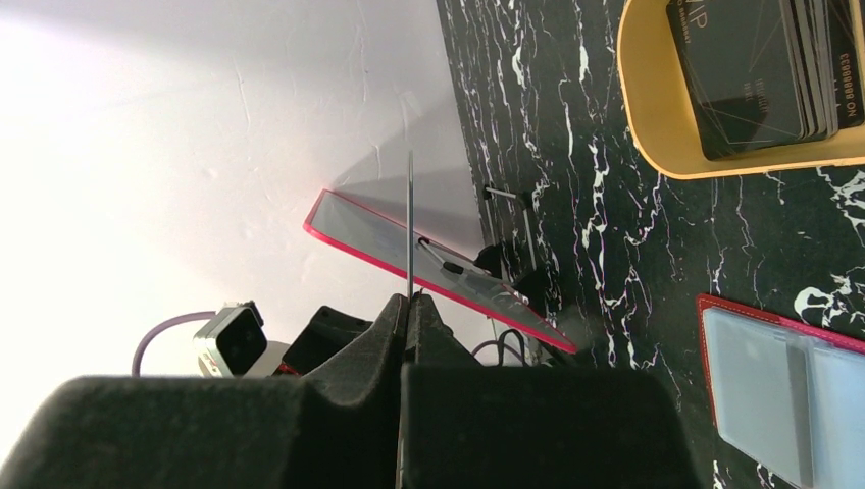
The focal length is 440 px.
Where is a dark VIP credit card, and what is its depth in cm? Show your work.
Location: (728, 31)
Edges: (685, 81), (791, 59)
Size in the image = sqrt((791 - 685)^2 + (81 - 59)^2) = 108 px
True size: about 5.1 cm
Distance from the camera = focal length * true size / size in the image = 440 * 5.1 / 108 = 20.8 cm
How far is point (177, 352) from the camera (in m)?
0.776
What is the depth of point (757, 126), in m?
0.200
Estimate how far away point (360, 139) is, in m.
0.744
